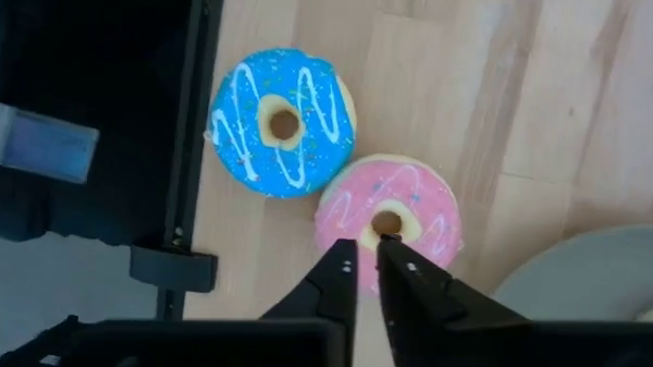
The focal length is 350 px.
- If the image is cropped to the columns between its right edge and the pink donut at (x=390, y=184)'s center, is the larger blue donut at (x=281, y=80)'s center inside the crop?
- No.
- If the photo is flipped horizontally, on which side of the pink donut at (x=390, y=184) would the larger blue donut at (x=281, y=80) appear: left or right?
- Right.
